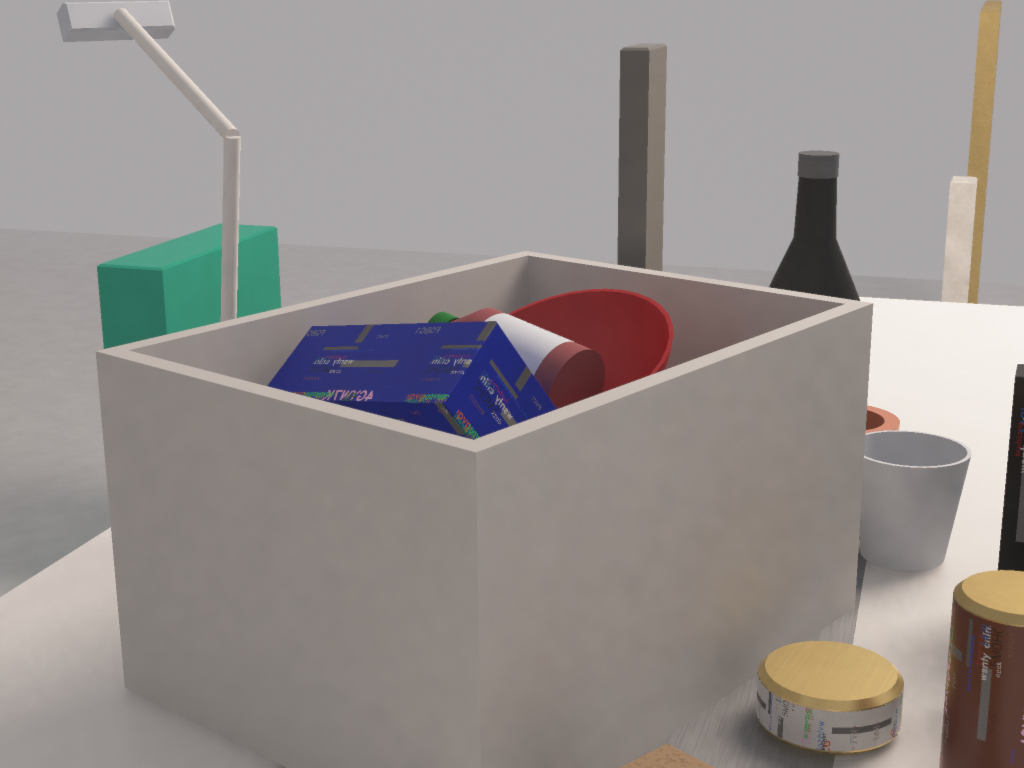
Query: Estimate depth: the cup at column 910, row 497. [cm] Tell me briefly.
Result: About 108.3 cm from the camera.
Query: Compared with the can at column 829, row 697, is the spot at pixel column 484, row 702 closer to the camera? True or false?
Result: true
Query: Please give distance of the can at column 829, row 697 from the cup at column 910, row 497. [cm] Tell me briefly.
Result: About 27.8 cm, straight-line.
